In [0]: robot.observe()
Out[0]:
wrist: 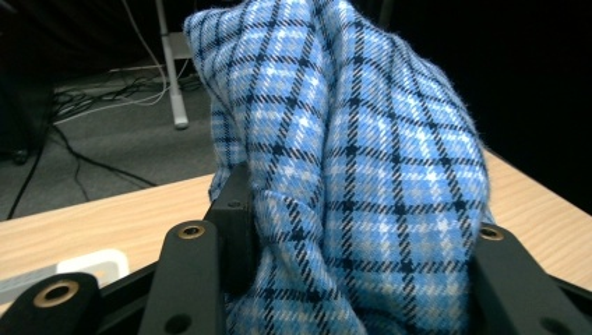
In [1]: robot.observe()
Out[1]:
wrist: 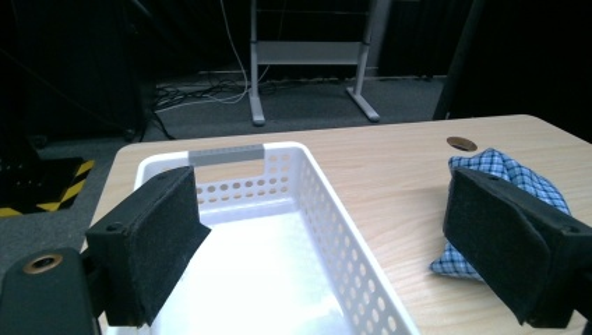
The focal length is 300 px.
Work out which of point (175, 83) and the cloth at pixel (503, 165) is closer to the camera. cloth at pixel (503, 165)
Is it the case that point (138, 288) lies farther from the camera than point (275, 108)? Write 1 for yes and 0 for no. 0
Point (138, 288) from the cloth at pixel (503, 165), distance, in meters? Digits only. 0.34
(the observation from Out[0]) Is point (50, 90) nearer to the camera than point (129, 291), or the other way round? point (129, 291)
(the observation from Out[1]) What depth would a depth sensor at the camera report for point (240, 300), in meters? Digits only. 0.26
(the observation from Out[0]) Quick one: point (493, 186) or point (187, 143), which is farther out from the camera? point (187, 143)
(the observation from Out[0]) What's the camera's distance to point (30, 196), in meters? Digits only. 1.22
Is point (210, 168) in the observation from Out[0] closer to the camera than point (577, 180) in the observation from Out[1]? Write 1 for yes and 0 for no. 0
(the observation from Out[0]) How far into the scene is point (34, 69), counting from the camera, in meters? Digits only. 1.51
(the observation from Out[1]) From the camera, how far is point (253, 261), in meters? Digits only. 0.30
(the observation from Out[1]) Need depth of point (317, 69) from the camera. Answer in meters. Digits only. 2.44
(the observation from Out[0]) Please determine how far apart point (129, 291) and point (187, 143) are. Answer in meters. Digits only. 1.61
